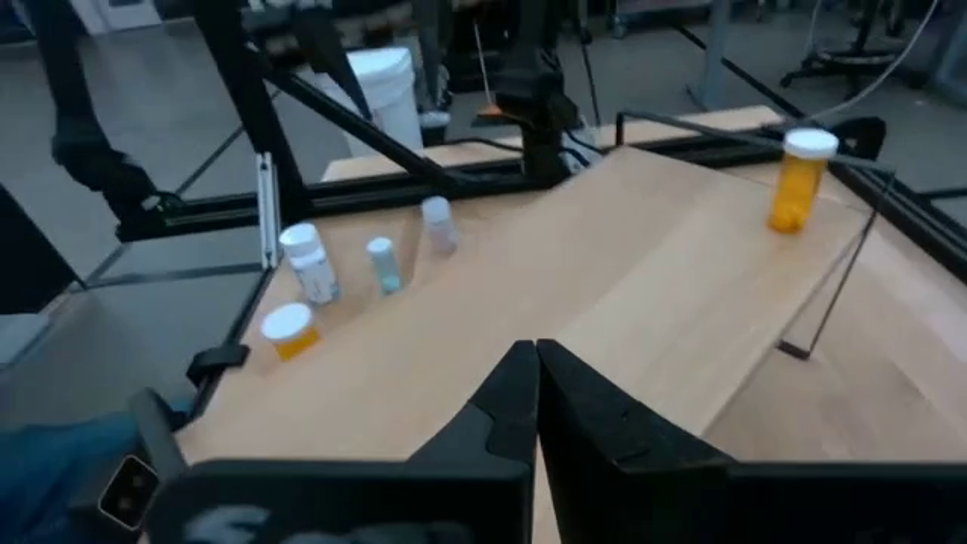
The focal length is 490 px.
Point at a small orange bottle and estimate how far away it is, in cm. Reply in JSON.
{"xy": [810, 145], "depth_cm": 28.0}
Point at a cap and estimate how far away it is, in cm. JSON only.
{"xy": [299, 241], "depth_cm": 50.9}
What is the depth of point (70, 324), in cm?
198.1
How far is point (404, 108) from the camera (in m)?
2.336
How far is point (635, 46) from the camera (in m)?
3.772
